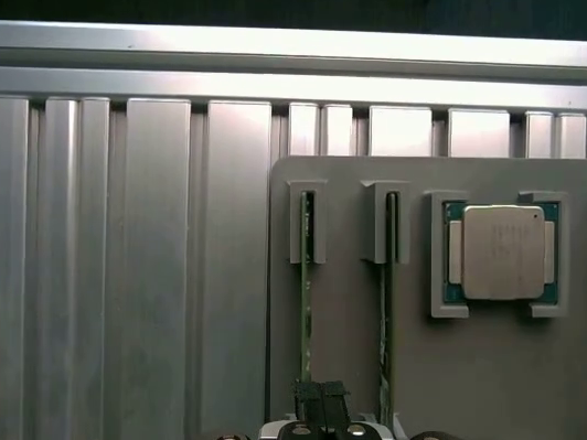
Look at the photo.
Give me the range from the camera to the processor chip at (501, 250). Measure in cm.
19.4 cm
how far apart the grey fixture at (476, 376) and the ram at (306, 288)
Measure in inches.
3.8 in
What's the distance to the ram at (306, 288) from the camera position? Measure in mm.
190 mm
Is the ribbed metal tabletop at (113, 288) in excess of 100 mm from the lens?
yes
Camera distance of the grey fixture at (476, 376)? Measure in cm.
20.6 cm
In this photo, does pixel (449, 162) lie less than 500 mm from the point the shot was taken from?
yes
